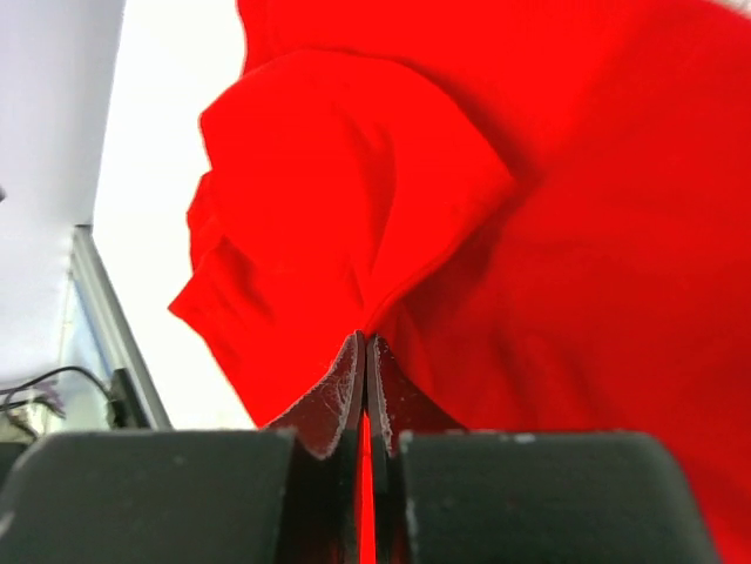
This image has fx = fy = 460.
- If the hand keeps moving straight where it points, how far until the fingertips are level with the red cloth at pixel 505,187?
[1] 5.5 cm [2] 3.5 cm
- [2]
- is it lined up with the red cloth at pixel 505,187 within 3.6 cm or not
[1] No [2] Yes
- [1]
